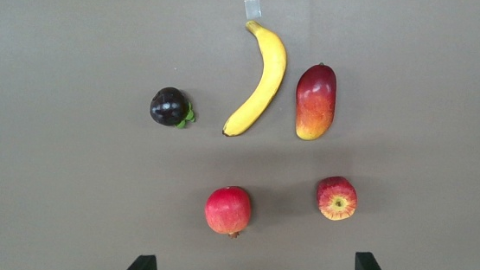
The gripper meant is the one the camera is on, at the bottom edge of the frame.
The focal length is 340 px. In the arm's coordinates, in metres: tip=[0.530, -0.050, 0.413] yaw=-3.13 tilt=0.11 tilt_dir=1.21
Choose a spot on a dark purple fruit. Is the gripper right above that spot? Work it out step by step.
Dark purple fruit: pixel (169, 107)
Where the gripper would land: (283, 123)
Error right in the picture ≈ -0.178 m
Error up in the picture ≈ 0.035 m
Picture right, in the arm's axes = (cos(yaw), sin(yaw)) = (cos(-3.13), sin(-3.13)) = (-1.000, -0.012)
Picture up, in the arm's axes = (-sin(yaw), cos(yaw)) = (0.012, -1.000)
Move = error right · picture right + error up · picture up = -0.178 · (-1.000, -0.012) + 0.035 · (0.012, -1.000) = (0.178, -0.033) m
Target = tip + move = (0.530, -0.050) + (0.178, -0.033) = (0.708, -0.083) m
Length of the move = √(0.178² + (-0.033)²) = 0.181 m
Lined up (within 0.02 m)? 0.181 ≥ 0.02, so no
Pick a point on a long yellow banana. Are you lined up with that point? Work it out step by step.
Long yellow banana: pixel (262, 84)
Where the gripper would land: (283, 123)
Error right in the picture ≈ -0.031 m
Error up in the picture ≈ 0.068 m
Picture right, in the arm's axes = (cos(yaw), sin(yaw)) = (cos(-3.13), sin(-3.13)) = (-1.000, -0.012)
Picture up, in the arm's axes = (-sin(yaw), cos(yaw)) = (0.012, -1.000)
Move = error right · picture right + error up · picture up = -0.031 · (-1.000, -0.012) + 0.068 · (0.012, -1.000) = (0.032, -0.068) m
Target = tip + move = (0.530, -0.050) + (0.032, -0.068) = (0.562, -0.118) m
Length of the move = √(0.032² + (-0.068)²) = 0.075 m
Lined up (within 0.02 m)? 0.075 ≥ 0.02, so no
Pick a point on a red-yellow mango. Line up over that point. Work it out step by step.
Red-yellow mango: pixel (315, 102)
Where the gripper would land: (283, 123)
Error right in the picture ≈ 0.050 m
Error up in the picture ≈ 0.040 m
Picture right, in the arm's axes = (cos(yaw), sin(yaw)) = (cos(-3.13), sin(-3.13)) = (-1.000, -0.012)
Picture up, in the arm's axes = (-sin(yaw), cos(yaw)) = (0.012, -1.000)
Move = error right · picture right + error up · picture up = 0.050 · (-1.000, -0.012) + 0.040 · (0.012, -1.000) = (-0.050, -0.041) m
Target = tip + move = (0.530, -0.050) + (-0.050, -0.041) = (0.480, -0.091) m
Length of the move = √((-0.050)² + (-0.041)²) = 0.065 m
Already lined up (within 0.02 m)? 0.065 ≥ 0.02, so no
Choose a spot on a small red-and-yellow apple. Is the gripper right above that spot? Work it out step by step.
Small red-and-yellow apple: pixel (337, 197)
Where the gripper would land: (283, 123)
Error right in the picture ≈ 0.086 m
Error up in the picture ≈ -0.110 m
Picture right, in the arm's axes = (cos(yaw), sin(yaw)) = (cos(-3.13), sin(-3.13)) = (-1.000, -0.012)
Picture up, in the arm's axes = (-sin(yaw), cos(yaw)) = (0.012, -1.000)
Move = error right · picture right + error up · picture up = 0.086 · (-1.000, -0.012) + (-0.110) · (0.012, -1.000) = (-0.087, 0.109) m
Target = tip + move = (0.530, -0.050) + (-0.087, 0.109) = (0.443, 0.059) m
Length of the move = √((-0.087)² + 0.109²) = 0.139 m
Lined up (within 0.02 m)? 0.139 ≥ 0.02, so no
